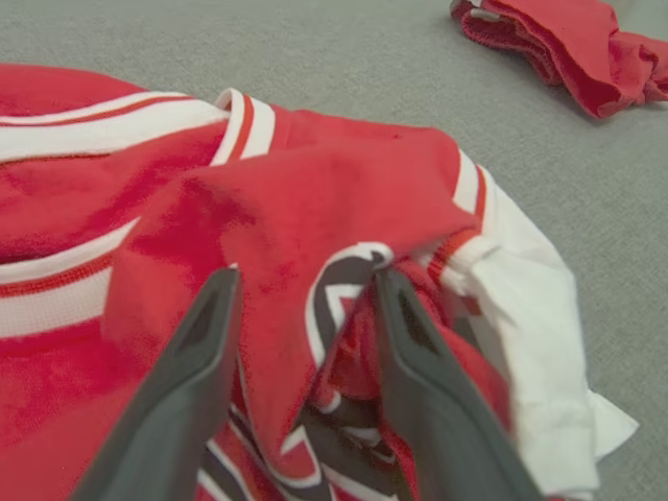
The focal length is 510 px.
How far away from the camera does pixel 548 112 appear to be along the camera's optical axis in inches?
11.82

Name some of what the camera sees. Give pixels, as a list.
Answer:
- printed red cloth (293, 316)

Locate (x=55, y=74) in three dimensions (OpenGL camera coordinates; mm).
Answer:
(-93, 59, -163)

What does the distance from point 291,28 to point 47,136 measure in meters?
0.170

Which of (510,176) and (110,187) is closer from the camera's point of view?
(110,187)

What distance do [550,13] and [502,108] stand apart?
7.0 cm

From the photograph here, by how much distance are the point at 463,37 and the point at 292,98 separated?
15.9cm

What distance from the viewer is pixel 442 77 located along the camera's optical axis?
28.9 cm

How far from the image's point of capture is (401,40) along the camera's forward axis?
0.304 m

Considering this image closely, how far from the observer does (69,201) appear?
138mm

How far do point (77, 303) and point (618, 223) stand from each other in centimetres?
23.7

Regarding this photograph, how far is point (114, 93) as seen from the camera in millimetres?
166

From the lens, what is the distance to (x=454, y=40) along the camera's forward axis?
1.074ft

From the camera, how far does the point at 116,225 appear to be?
14.1cm

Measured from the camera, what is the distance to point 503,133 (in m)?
0.269

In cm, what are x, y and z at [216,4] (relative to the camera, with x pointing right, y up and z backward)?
(-6.3, 13.3, -27.2)

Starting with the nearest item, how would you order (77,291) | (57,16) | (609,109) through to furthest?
1. (77,291)
2. (57,16)
3. (609,109)

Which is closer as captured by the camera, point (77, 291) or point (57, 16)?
point (77, 291)
